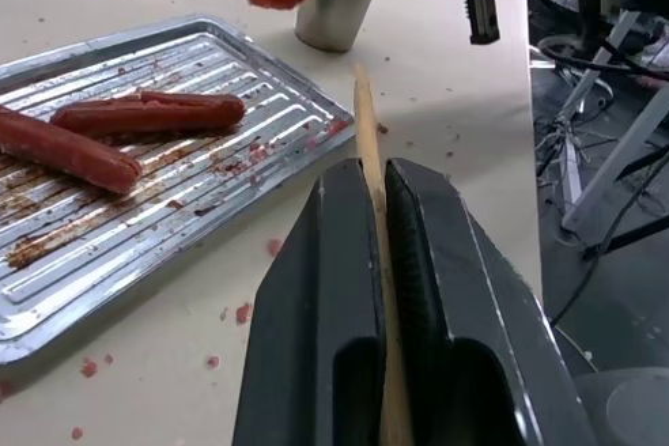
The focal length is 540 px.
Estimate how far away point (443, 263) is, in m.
0.067
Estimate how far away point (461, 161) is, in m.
0.322
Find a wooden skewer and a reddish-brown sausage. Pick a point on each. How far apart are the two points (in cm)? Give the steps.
Wooden skewer: pixel (396, 429), depth ≈ 6.5 cm
Reddish-brown sausage: pixel (30, 139), depth ≈ 21.8 cm
Gap across the image ≈ 13.7 cm
Depth gap = 21.8 − 6.5 = 15.3 cm
Total distance = √(gap across the image² + depth gap²) = √(13.7² + 15.3²) = 20.5 cm
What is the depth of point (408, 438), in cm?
6.5
